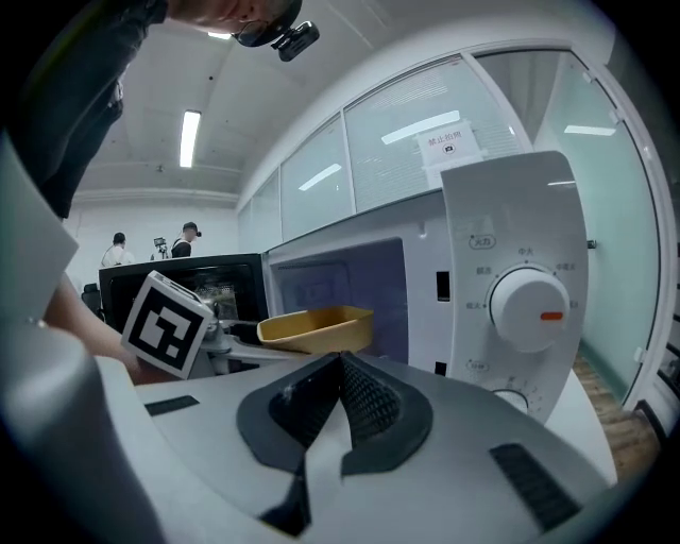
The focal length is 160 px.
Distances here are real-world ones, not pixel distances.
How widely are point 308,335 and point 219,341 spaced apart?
0.303 feet

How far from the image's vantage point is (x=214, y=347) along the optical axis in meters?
0.12

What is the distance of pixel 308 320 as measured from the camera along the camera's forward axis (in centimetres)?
27.4

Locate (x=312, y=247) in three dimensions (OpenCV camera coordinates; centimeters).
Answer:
(-3.6, -3.5, 20.7)

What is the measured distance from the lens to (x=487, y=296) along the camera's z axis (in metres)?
0.07

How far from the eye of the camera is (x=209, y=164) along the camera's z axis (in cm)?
243.2

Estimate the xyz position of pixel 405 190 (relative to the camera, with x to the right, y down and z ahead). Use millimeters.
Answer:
(377, -485, 841)

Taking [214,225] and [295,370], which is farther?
[214,225]

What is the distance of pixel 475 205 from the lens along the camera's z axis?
0.216 feet

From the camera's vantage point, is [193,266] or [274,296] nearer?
[193,266]

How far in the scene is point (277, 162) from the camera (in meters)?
1.77

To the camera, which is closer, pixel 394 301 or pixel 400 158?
pixel 394 301

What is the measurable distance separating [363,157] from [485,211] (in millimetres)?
1222

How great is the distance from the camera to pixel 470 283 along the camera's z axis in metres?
0.07

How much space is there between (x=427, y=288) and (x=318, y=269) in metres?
0.34

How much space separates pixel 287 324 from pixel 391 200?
3.049 ft

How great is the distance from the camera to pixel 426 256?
116 mm

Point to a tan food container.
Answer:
(315, 326)
